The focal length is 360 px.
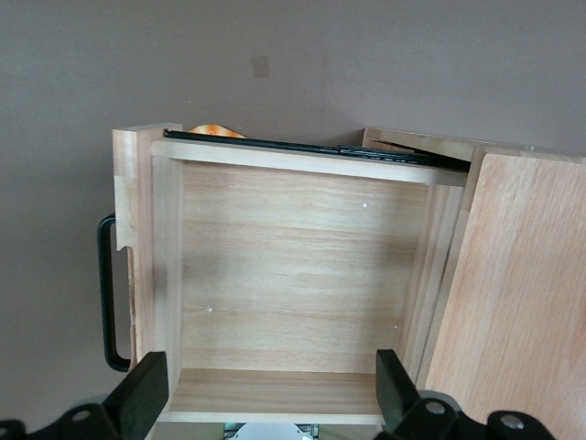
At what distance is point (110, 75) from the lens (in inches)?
20.32

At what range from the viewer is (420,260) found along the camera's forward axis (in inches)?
15.41

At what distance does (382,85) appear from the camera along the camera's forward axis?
0.554 meters

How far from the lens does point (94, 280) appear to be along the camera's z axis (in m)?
0.608

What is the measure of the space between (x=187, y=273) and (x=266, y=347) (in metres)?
0.134

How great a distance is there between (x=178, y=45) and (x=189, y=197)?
11.06 inches

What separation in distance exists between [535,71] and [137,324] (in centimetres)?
67.3

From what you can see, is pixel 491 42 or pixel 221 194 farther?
pixel 491 42

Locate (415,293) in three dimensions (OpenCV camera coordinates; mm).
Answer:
(134, 77, 397)

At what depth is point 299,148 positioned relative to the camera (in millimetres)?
325

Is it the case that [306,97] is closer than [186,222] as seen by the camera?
No

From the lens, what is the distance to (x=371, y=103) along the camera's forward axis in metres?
0.561

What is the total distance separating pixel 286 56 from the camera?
1.738 ft

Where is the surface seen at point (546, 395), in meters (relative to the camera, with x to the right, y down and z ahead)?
(0.239, 0.162, 0.337)

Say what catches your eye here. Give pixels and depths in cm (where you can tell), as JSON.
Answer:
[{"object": "roll", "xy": [216, 131]}, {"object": "drawer", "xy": [293, 266], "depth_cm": 40.3}, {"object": "handle", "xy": [108, 293], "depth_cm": 33.7}]

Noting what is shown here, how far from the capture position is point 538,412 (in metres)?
0.343

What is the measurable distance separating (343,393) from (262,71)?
46.0cm

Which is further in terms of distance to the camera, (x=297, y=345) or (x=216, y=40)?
(x=216, y=40)
